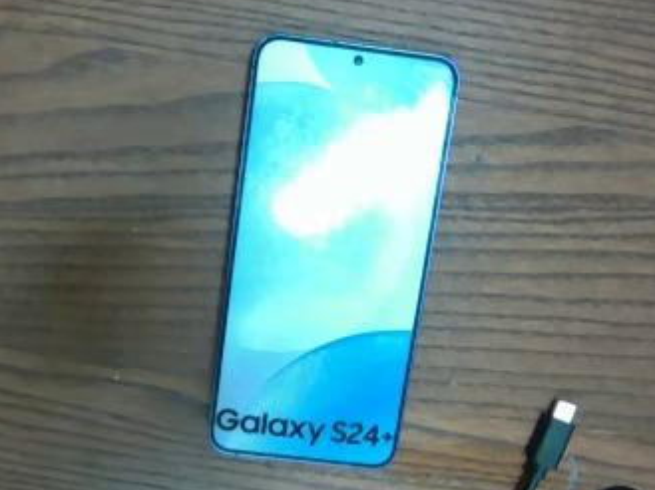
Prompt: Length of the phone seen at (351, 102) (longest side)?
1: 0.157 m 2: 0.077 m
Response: 1: 0.157 m

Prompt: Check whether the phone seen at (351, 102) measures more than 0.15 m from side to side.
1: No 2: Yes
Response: 1: No

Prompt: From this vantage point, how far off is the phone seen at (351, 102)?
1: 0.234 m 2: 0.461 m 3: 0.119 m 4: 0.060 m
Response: 1: 0.234 m

